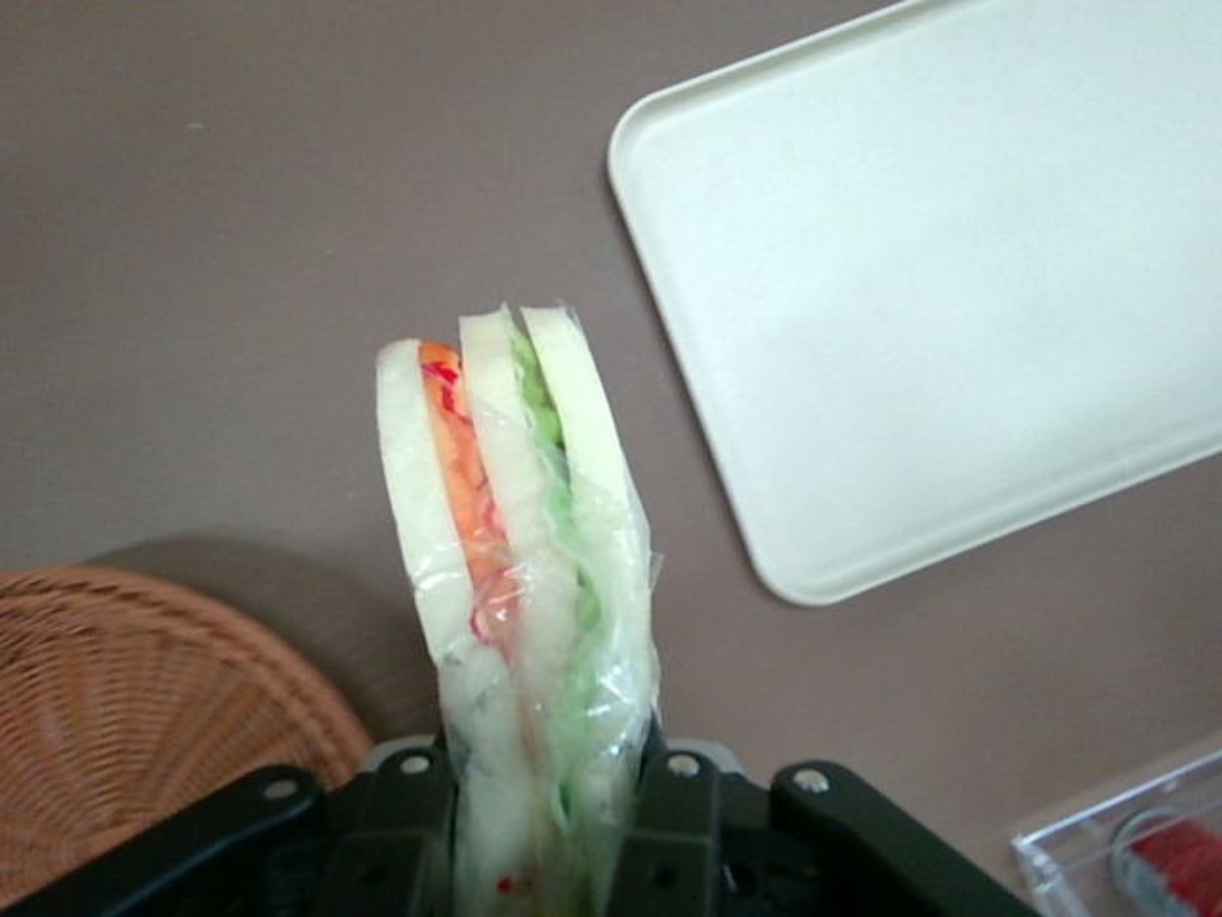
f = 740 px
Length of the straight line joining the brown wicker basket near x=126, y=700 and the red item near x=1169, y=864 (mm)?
517
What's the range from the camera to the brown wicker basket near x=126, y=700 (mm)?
355
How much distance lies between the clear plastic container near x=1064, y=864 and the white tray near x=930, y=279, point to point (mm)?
317
